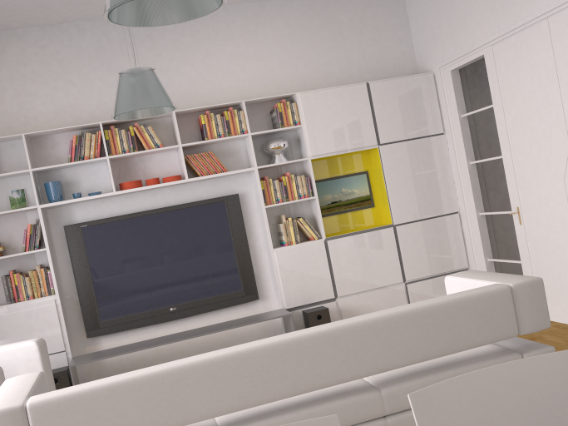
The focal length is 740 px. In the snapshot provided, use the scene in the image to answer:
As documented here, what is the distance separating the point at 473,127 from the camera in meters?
7.41

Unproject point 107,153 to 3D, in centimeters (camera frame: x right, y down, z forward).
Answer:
(-161, -54, 688)

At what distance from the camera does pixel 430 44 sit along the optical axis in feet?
24.8

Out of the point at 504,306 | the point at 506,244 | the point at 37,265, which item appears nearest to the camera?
the point at 504,306

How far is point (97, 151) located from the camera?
6.91 meters

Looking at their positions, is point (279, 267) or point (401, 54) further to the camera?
point (401, 54)

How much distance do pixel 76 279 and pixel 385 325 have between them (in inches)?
170

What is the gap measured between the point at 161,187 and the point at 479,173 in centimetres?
317

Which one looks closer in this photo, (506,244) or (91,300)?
(91,300)

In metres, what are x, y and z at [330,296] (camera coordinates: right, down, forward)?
(0.46, 0.83, 7.27)

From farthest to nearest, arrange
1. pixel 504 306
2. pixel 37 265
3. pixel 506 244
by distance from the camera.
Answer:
pixel 506 244
pixel 37 265
pixel 504 306

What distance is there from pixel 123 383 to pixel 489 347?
184cm

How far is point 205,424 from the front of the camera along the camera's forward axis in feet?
11.1

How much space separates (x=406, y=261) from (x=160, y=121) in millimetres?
2805

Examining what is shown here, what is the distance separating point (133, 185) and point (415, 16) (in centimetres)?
342

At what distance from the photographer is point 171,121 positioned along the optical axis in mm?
7287

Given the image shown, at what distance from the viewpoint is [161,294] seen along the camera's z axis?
7.15m

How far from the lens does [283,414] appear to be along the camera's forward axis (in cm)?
330

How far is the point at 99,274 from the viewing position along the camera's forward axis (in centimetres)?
703

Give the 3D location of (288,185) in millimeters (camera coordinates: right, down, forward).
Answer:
(43, -274, 7284)

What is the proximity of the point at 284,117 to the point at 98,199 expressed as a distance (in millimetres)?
1946

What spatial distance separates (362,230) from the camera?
7.38 metres

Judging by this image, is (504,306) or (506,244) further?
(506,244)
